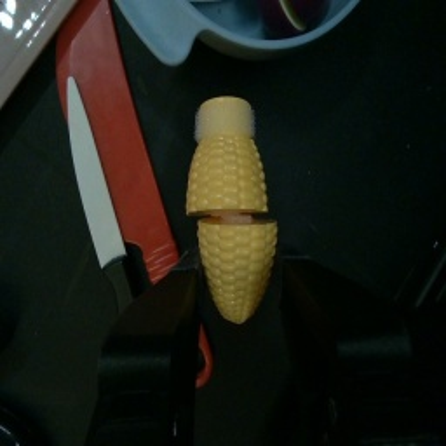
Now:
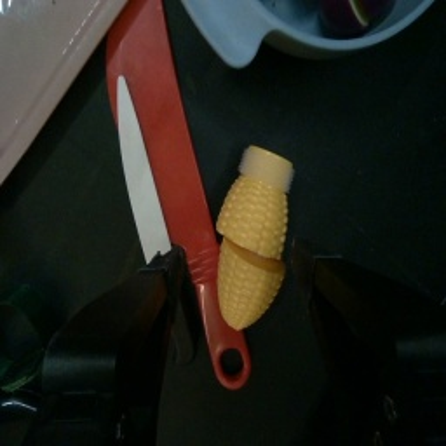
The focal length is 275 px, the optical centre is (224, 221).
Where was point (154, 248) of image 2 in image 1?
[108, 249]
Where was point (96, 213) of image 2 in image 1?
[48, 213]
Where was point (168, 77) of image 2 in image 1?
[118, 78]
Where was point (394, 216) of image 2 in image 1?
[344, 213]
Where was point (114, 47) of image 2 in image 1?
[63, 49]
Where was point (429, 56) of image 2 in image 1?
[370, 62]
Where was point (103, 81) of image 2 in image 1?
[53, 81]
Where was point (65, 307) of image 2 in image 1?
[16, 309]
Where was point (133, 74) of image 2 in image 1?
[83, 74]
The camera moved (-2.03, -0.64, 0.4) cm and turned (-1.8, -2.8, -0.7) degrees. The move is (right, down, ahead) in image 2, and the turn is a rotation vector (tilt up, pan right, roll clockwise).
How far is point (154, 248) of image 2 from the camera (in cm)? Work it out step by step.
Same point in image 1: (108, 249)
Lens distortion: small, but non-square pixels can throw off triangulation
Depth ~ 16.3 cm
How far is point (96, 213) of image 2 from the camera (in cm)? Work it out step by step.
Same point in image 1: (48, 213)
Lens distortion: small
Corrected for the turn = (48, 213) rotated by (1.8, 2.8, 0.7) degrees = (66, 203)
Disparity in x = 66 - 96 = -30 px
Pixels from centre = 66 - 224 = -158 px
Depth = (focal length * move right - pixels from centre * move ahead) / disparity = (275 * (-2.03) - (-158) * 0.4) / (-30) = (-558.25 - (-63.2)) / (-30) = -495.05 / (-30) = 16.5 cm
